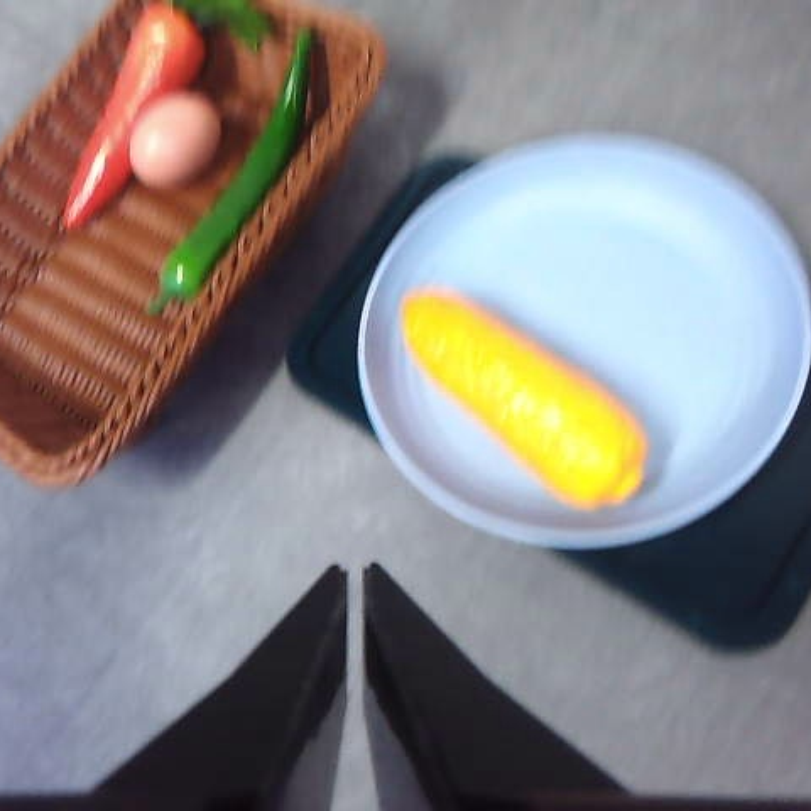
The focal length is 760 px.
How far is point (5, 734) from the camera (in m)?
0.385
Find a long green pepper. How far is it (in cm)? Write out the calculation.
Position in the image: (186, 269)
Edges: (176, 297), (309, 70)
Apparent span = √((309 − 176)² + (297 − 70)²) = 263 px
Real span ≈ 14.9 cm
Distance from the camera = focal length × real span ÷ apparent span = 760 × 14.9 ÷ 263 = 43.1 cm
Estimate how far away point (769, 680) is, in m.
0.308
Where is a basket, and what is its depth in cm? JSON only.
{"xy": [12, 321], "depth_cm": 47.3}
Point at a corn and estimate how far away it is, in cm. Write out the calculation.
Position in the image: (549, 413)
Edges: (418, 290), (634, 492)
Apparent span = √((634 − 418)² + (492 − 290)²) = 296 px
Real span ≈ 13.7 cm
Distance from the camera = focal length × real span ÷ apparent span = 760 × 13.7 ÷ 296 = 35.2 cm
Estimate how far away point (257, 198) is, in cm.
41.9
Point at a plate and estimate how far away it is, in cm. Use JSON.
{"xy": [620, 249], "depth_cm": 38.1}
